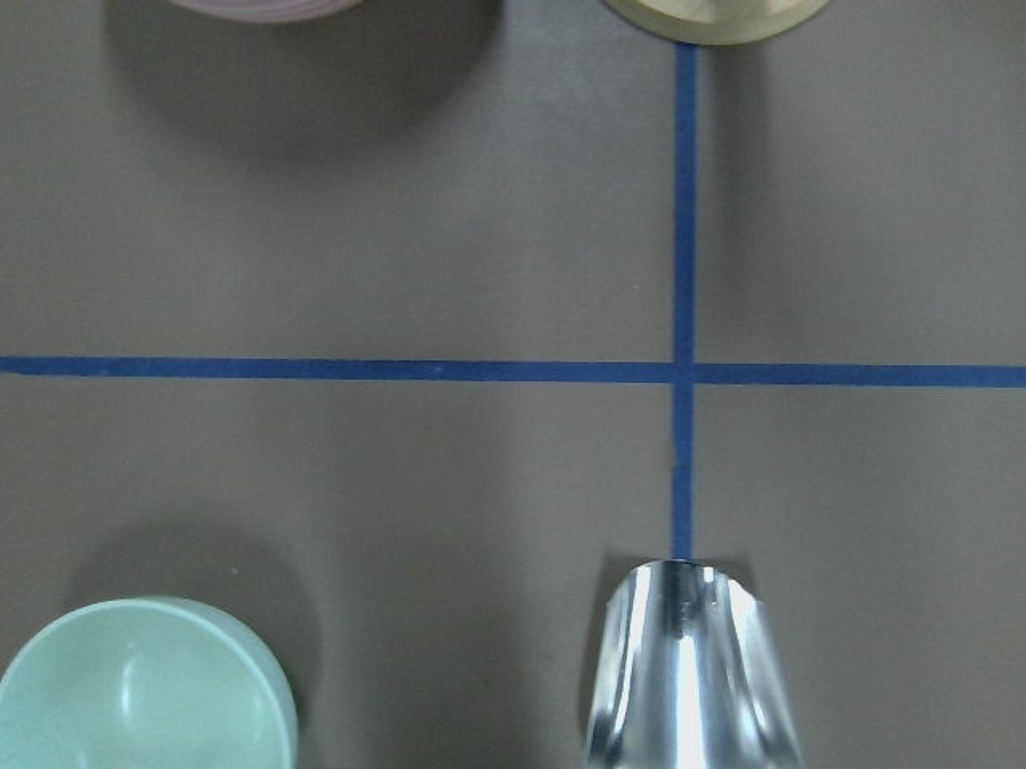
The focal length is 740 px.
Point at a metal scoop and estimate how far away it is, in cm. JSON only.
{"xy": [690, 684], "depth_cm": 33.7}
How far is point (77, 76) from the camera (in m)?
0.374
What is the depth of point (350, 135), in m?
0.366
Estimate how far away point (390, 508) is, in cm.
36.6
